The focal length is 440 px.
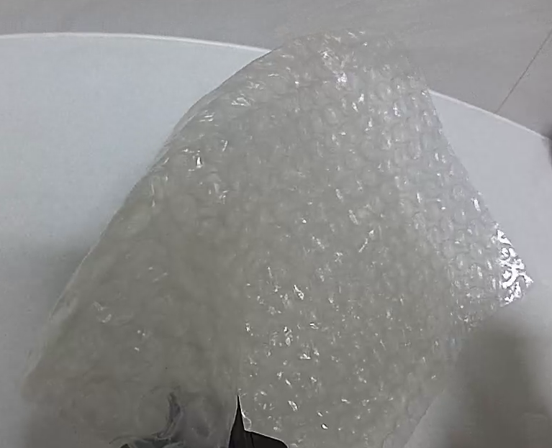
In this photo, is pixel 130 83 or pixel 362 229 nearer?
pixel 362 229

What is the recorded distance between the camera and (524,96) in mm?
411

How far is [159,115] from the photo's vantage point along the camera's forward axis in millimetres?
295

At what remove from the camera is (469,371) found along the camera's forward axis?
24.1 centimetres

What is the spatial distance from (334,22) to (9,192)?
0.287m

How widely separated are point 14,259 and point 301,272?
6.28 inches

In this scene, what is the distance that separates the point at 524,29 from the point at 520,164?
0.135m

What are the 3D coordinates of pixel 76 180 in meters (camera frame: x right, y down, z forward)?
(-0.117, -0.029, 0.246)

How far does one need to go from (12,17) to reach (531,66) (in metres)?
0.484

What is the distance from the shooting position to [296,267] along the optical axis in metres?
0.142

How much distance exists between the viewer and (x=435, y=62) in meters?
0.386

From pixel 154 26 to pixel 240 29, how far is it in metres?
0.072

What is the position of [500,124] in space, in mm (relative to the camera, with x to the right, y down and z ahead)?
(245, -115, 430)

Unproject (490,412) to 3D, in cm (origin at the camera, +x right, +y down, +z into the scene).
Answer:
(13.5, 10.5, 22.9)

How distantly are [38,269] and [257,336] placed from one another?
142mm

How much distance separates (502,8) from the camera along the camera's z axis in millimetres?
330

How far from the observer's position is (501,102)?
1.383ft

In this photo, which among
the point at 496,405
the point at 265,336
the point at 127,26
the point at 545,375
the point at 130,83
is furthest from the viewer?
the point at 127,26

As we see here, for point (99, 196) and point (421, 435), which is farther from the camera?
point (99, 196)

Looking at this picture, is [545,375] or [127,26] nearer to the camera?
[545,375]

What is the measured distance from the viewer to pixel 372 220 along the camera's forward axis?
16.0 centimetres

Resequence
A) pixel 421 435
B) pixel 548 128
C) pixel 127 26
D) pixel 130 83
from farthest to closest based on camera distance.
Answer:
pixel 548 128, pixel 127 26, pixel 130 83, pixel 421 435

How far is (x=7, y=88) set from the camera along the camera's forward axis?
283 millimetres
